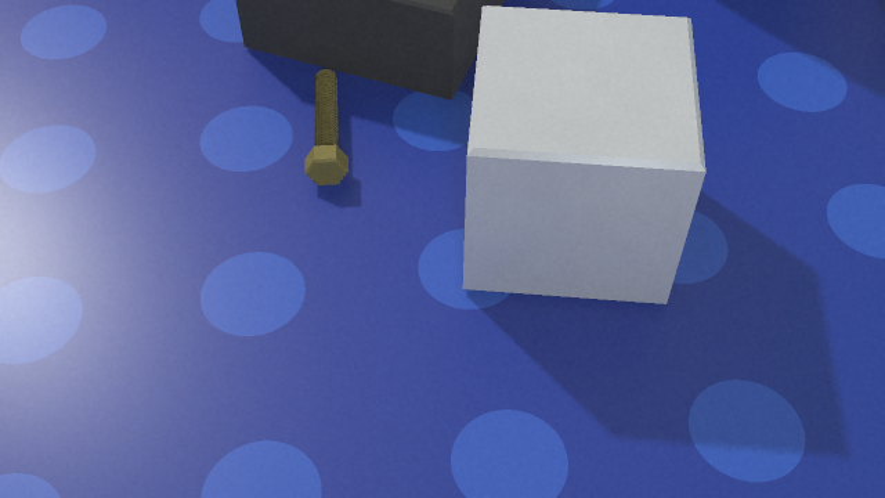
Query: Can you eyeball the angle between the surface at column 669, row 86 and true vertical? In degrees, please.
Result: 90
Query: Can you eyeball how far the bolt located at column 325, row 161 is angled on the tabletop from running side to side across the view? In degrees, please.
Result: 86
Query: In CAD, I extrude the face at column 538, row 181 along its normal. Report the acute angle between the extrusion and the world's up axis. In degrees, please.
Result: 90
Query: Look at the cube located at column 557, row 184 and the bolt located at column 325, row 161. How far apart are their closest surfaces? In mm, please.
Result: 31
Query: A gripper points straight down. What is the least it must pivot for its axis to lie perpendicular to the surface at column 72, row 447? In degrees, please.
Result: 0
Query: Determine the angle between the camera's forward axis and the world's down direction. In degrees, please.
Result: 39
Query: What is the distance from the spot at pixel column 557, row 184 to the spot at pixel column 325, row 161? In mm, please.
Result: 69
